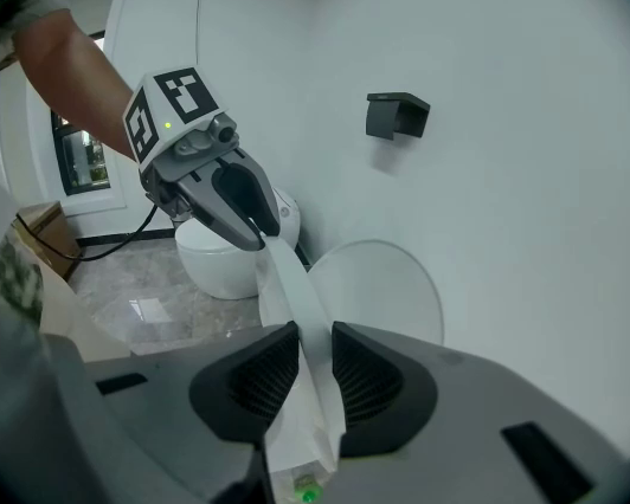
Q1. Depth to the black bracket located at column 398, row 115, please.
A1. 43.7 cm

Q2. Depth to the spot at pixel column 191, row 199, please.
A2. 14.8 cm

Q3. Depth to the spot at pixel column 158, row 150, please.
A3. 11.7 cm

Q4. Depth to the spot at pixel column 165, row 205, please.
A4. 17.5 cm

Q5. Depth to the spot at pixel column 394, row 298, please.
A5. 25.4 cm

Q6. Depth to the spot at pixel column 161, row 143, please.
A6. 11.2 cm

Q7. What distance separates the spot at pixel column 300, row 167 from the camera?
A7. 120.9 cm

